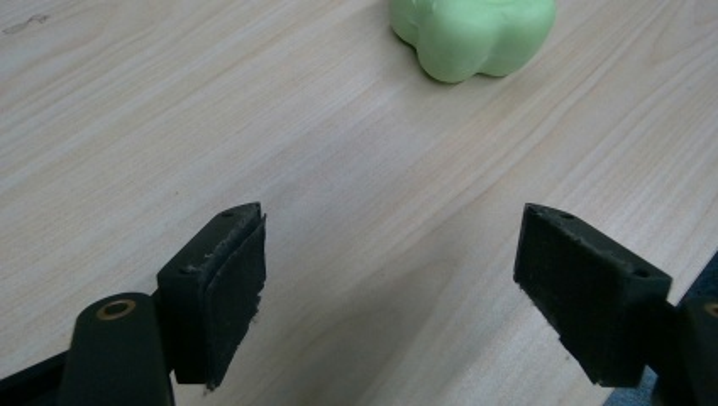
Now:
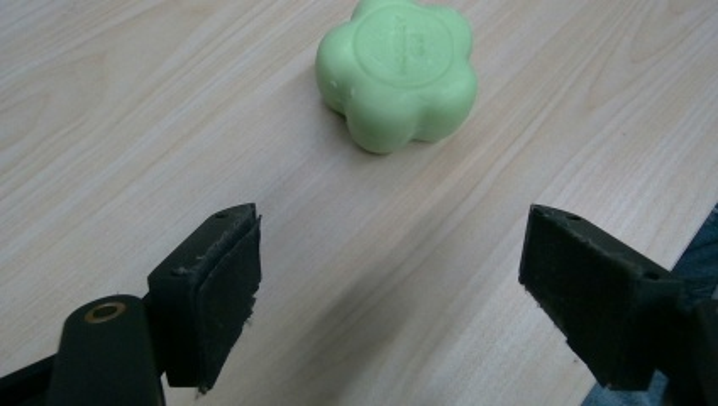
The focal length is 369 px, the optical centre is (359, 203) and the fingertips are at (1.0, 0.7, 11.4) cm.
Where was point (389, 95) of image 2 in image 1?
[472, 9]
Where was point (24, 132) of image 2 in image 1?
[91, 37]
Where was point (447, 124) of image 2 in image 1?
[522, 51]
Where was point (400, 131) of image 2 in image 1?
[477, 51]
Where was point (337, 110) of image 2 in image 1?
[406, 40]
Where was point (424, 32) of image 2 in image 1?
out of view
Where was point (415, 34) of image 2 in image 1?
out of view
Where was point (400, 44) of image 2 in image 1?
out of view
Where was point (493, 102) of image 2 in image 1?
[560, 46]
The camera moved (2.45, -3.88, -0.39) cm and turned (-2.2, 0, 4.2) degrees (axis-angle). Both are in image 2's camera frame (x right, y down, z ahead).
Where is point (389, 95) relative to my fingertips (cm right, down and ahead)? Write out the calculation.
In image 1: (472, 9)
Lens distortion: small
Without the rotation = (472, 9) rotated by (2.2, 0, -4.2) degrees = (459, -17)
Shift in y = -17 - 95 = -112 px
Pixels from centre = -17 - 203 = -220 px
Depth = (focal length * move down - pixels from centre * move ahead) / shift = (369 * (-3.88) - (-220) * (-0.39)) / (-112) = (-1431.72 - 85.8) / (-112) = -1517.52 / (-112) = 13.5 cm
Right of the camera = (x - centre x) * depth / focal length = (389 - 359) * 13.5 / 369 = 1.1 cm
Down from the camera = (y - centre y) * depth / focal length = (95 - 203) * 13.5 / 369 = -4.0 cm
Offset = (right, down, depth) - fingertips = (1.1, -4.0, 13.5) - (1.0, 0.7, 11.4) = (0.1, -4.7, 2.1) cm
Would closing now pinch that exact spot? no
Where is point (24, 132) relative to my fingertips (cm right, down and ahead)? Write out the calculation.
In image 1: (91, 37)
Lens distortion: small
Without the rotation = (91, 37) rotated by (2.2, 0, -4.2) degrees = (74, 40)
Shift in y = 40 - 132 = -92 px
Pixels from centre = 40 - 203 = -163 px
Depth = (focal length * move down - pixels from centre * move ahead) / shift = (369 * (-3.88) - (-163) * (-0.39)) / (-92) = (-1431.72 - 63.57) / (-92) = -1495.29 / (-92) = 16.3 cm
Right of the camera: about -15.0 cm
Down from the camera: about -3.1 cm
Offset = (right, down, depth) - fingertips = (-15.0, -3.1, 16.3) - (1.0, 0.7, 11.4) = (-16.0, -3.8, 4.9) cm
Would closing now pinch that exact spot? no
